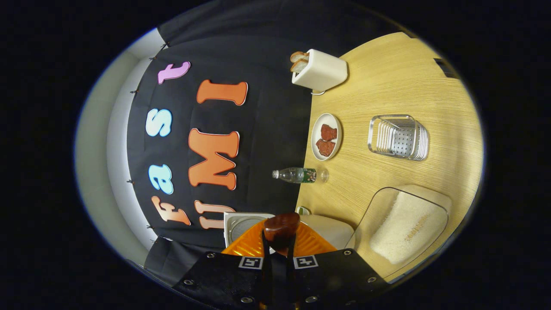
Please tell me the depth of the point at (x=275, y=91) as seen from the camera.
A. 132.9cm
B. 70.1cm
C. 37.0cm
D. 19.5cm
B
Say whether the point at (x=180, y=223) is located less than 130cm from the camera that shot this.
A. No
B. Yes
B
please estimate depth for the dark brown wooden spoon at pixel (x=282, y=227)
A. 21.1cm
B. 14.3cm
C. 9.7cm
C
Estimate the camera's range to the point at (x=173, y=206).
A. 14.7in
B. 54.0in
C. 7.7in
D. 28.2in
D
